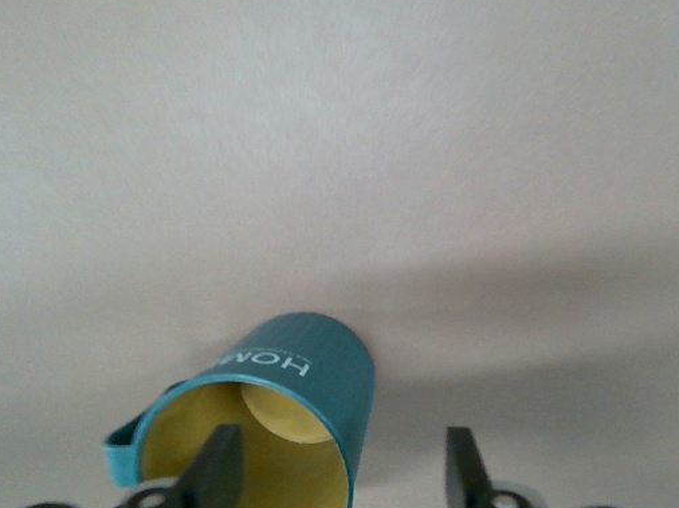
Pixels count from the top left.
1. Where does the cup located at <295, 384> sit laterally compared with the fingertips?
Left by 2.0 cm
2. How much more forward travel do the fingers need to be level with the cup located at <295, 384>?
Roughly 2.7 cm
